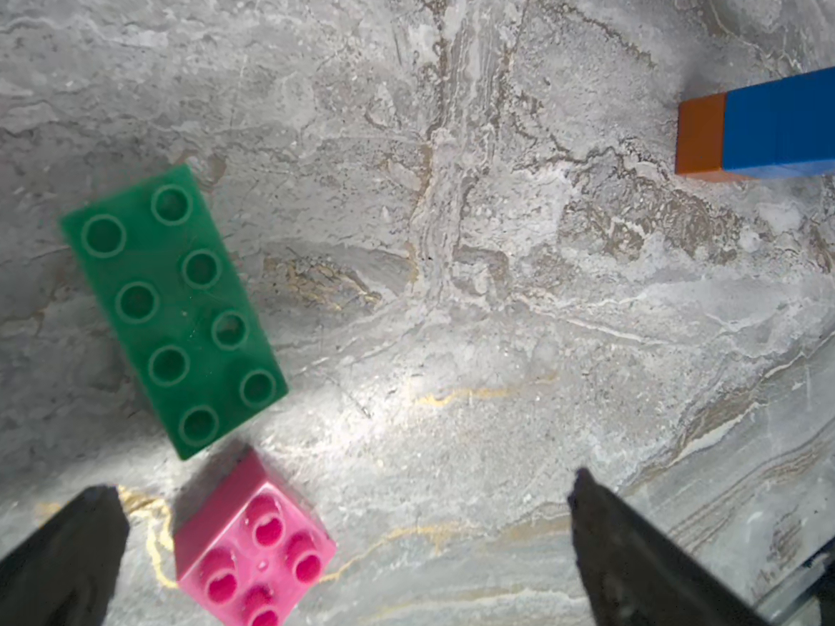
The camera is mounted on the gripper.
Estimate the left/right move needed to align the gripper with the pink brick @ (252, 550). Roughly is fine.
1 inch left.
how far is the green brick @ (151, 253) away from the gripper tips
Roughly is fine.
3 inches.
